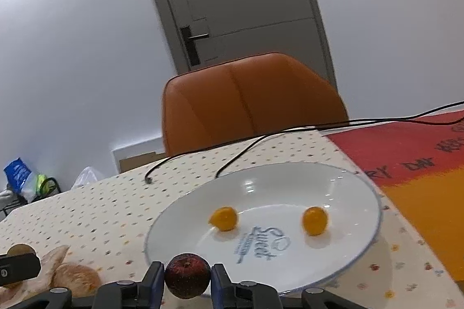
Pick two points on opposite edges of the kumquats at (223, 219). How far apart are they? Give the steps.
True span: about 2.9 cm
Endpoints: (209, 219), (238, 219)
Apparent span = 238 - 209 = 29 px
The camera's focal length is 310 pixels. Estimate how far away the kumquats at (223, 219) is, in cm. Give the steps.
Distance from the camera = focal length * true span / apparent span = 310 * 2.9 / 29 = 31.0 cm
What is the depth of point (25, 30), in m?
1.550
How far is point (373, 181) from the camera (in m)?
0.307
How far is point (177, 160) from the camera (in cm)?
59.1
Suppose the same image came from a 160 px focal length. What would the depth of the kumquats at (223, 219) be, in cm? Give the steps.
Distance from the camera = focal length * true span / apparent span = 160 * 2.9 / 29 = 16.0 cm
